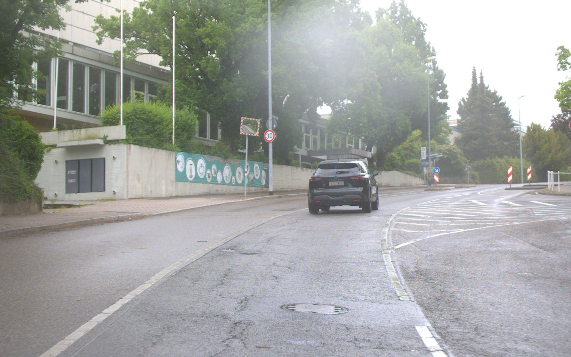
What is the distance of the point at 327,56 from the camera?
182ft

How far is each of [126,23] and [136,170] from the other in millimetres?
14022

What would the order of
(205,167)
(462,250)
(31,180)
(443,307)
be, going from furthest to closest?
(205,167) > (31,180) > (462,250) > (443,307)

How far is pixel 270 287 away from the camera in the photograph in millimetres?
12805

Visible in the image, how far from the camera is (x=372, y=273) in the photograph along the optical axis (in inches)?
570

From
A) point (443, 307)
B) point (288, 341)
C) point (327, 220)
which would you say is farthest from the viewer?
point (327, 220)

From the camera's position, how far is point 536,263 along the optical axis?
15.7 metres

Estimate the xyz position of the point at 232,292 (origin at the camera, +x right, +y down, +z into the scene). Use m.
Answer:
(-0.61, 1.38, 12.08)

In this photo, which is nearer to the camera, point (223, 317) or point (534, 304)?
point (223, 317)

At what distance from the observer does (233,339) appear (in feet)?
29.8

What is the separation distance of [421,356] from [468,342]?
83 cm

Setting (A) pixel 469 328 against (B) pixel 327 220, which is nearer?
(A) pixel 469 328

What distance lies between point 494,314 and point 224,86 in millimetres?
47247

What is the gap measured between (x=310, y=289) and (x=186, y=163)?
37.0 metres

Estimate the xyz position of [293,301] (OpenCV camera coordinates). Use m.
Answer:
(0.11, 1.42, 11.44)

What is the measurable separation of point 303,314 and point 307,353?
223 centimetres

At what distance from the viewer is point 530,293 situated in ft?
41.8

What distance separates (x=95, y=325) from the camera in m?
9.61

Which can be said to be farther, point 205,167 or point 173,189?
point 205,167

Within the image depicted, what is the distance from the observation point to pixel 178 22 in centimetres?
5331

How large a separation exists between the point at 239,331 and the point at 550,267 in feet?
23.5

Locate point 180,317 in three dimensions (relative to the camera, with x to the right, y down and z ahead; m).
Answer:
(-1.03, 1.42, 10.22)

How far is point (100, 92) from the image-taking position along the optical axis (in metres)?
59.1
